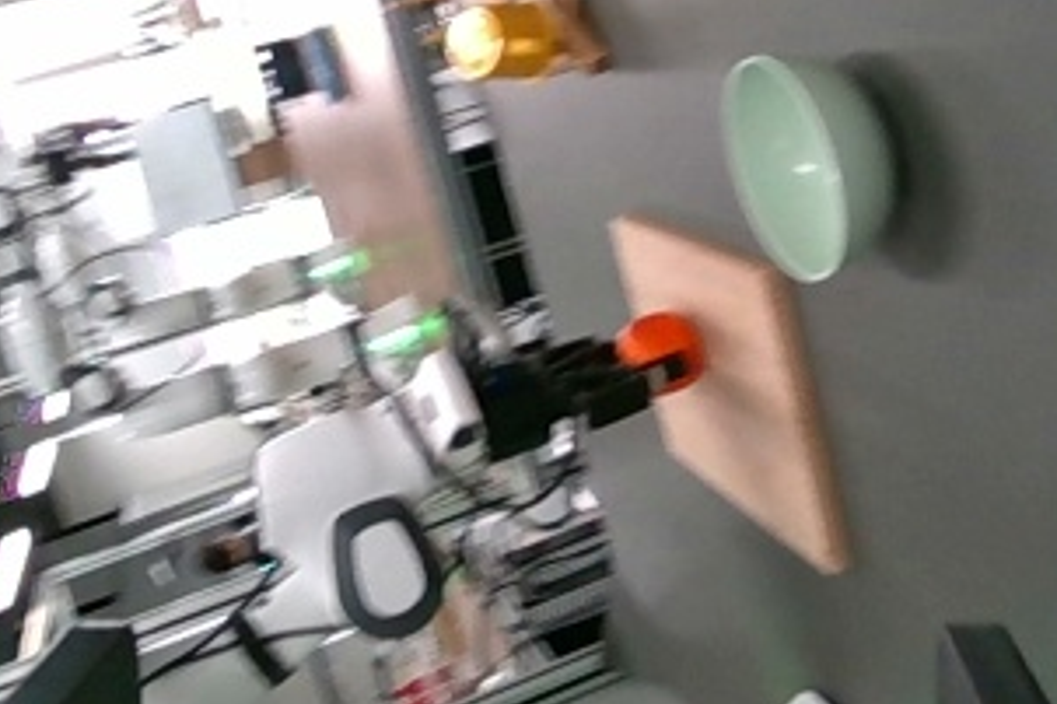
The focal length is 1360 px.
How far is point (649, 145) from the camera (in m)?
1.14
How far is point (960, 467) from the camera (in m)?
0.80
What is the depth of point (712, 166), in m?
1.03
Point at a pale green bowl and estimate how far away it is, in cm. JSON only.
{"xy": [838, 204], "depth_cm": 72.2}
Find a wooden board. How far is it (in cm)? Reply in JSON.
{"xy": [743, 429], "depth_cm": 109.8}
